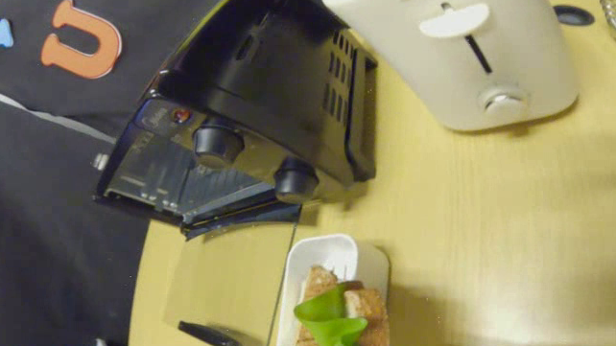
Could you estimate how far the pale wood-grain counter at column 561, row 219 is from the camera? That's 15.2 cm.
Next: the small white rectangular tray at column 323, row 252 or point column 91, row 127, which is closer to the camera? The small white rectangular tray at column 323, row 252 is closest.
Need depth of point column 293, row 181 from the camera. 21.4 cm from the camera.
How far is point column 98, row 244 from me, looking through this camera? It's about 106.7 cm away.
